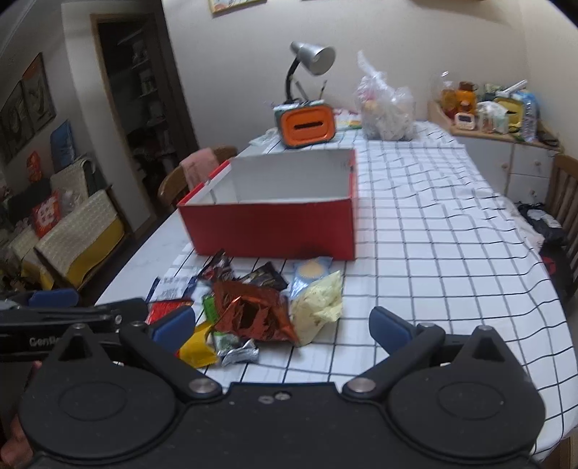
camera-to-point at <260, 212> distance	36.8 centimetres
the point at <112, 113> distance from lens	171.3 centimetres
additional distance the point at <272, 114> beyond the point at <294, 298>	89.1 centimetres
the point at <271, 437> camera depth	4.2 centimetres
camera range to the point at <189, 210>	40.4 centimetres
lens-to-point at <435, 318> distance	27.9 centimetres
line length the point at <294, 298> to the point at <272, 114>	114.6 centimetres
